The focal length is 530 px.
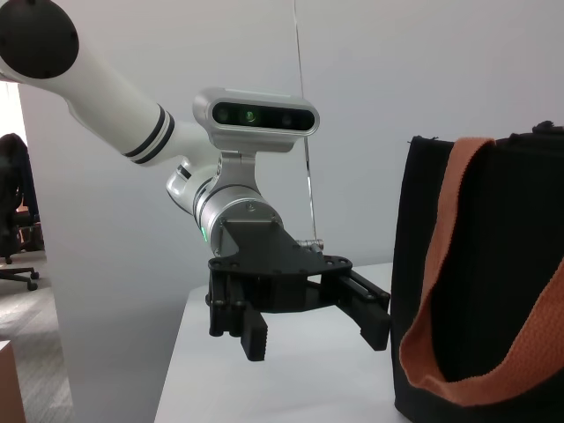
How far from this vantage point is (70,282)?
0.812 m

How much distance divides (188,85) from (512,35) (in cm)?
50.6

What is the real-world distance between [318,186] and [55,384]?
5.819 ft

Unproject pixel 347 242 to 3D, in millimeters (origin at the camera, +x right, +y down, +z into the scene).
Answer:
(95, 48, 850)

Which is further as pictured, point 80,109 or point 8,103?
point 8,103

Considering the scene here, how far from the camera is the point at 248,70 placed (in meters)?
0.791

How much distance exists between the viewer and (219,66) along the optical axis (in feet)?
2.580

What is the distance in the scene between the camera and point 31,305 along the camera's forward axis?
3232 mm

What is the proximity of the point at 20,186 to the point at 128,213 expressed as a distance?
3.347m

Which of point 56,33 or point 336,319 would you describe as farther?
point 336,319

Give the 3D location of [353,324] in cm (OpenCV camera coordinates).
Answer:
(7.6, 12.9, 61.8)

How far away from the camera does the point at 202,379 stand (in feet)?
1.692

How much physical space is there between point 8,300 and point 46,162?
301.7cm

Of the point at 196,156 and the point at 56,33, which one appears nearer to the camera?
the point at 56,33

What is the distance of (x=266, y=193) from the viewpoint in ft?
2.701

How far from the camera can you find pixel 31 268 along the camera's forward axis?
3806mm

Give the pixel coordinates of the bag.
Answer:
(493, 265)

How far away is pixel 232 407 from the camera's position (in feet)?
1.512
